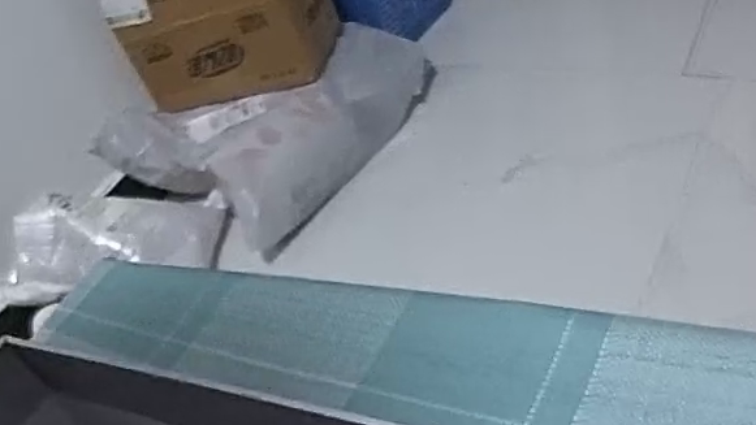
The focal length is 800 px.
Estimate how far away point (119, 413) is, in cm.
22.9
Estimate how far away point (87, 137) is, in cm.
114.7
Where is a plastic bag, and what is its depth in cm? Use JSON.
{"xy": [63, 237], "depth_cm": 102.6}
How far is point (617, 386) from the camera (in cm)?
21.0
